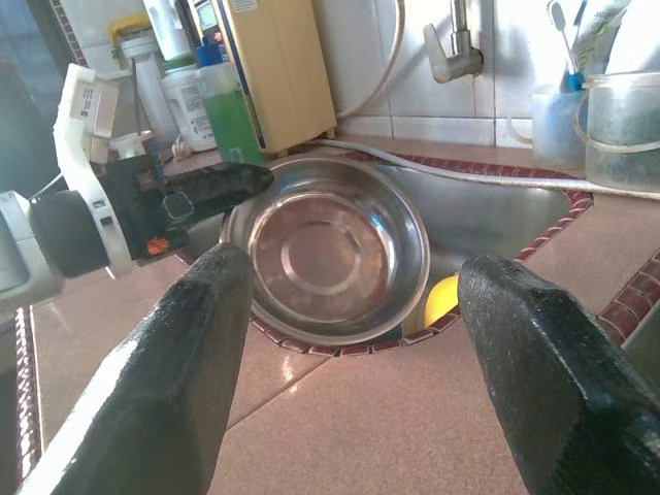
Q1. Which of pixel (554,161) and pixel (94,219) is at the front, depth-wise?
A1. Pixel (94,219).

Q2. Which is closest to the camera between pixel (476,345) and pixel (253,78)?
A2. Pixel (476,345).

Q3. Give me the depth of pixel (172,350). [centimeters]
A3. 6.1 cm.

